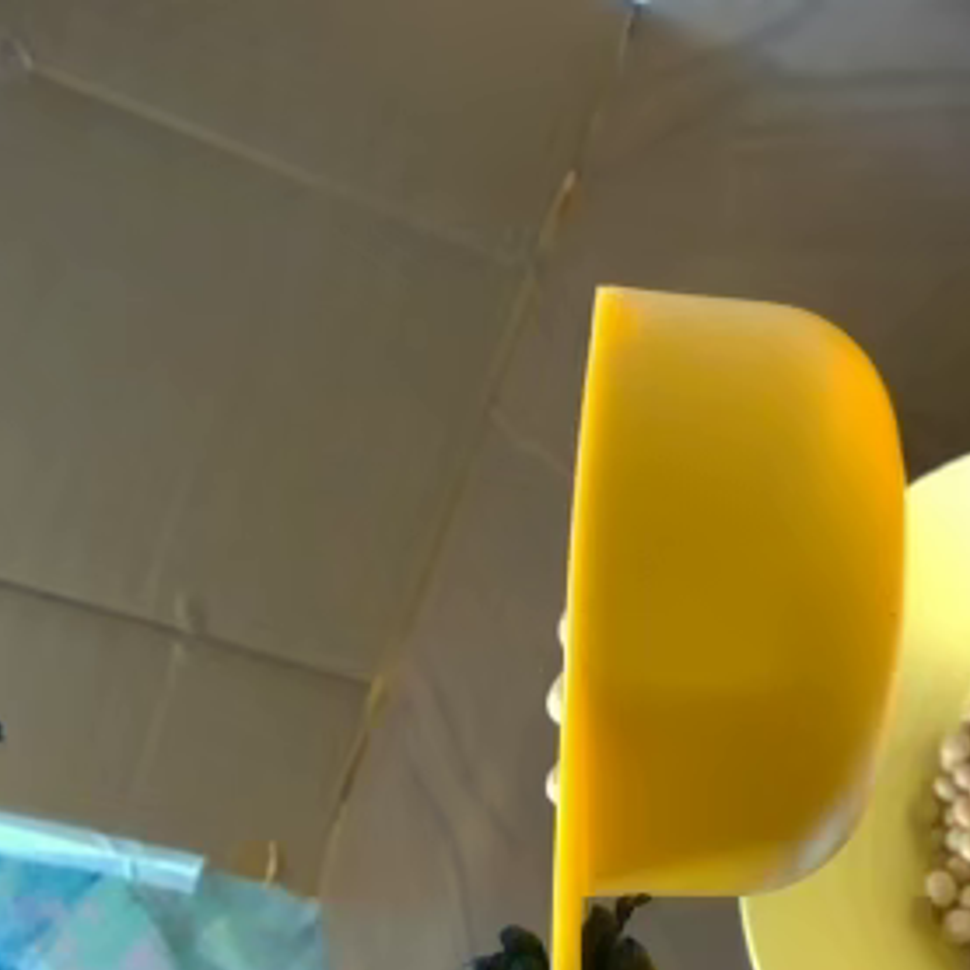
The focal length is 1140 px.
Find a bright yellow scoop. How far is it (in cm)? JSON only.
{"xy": [737, 520], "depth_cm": 9.5}
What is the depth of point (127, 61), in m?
0.833
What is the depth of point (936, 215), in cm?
40.7
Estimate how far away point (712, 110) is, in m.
0.659
